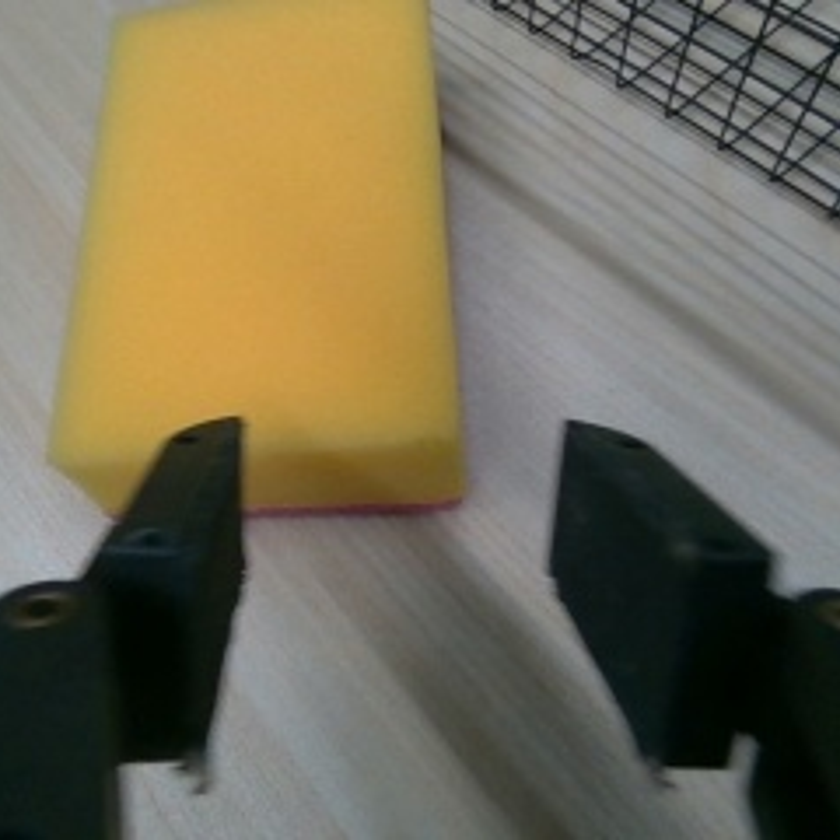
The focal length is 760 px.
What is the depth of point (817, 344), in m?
0.141
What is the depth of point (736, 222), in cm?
15.4
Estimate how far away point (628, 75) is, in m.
0.173
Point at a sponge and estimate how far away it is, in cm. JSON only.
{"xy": [267, 246], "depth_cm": 13.6}
